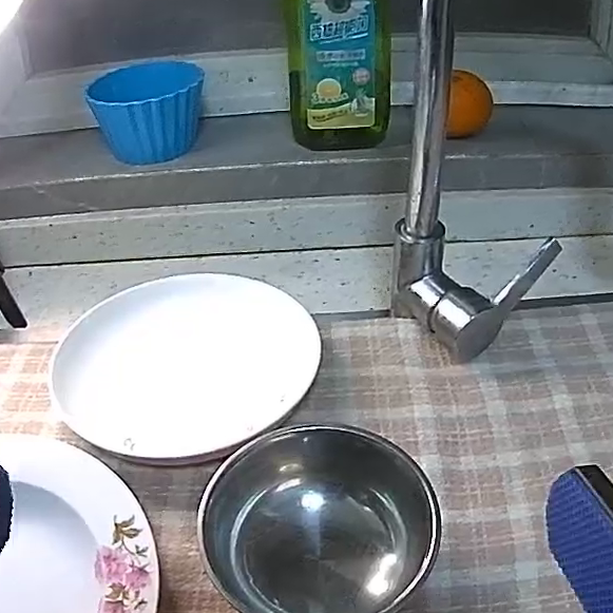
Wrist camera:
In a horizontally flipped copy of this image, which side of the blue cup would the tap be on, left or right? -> Left
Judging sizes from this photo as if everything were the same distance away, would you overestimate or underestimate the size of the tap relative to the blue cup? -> Overestimate
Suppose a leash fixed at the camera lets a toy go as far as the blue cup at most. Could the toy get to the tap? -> Yes
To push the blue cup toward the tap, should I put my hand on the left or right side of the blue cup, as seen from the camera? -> Left
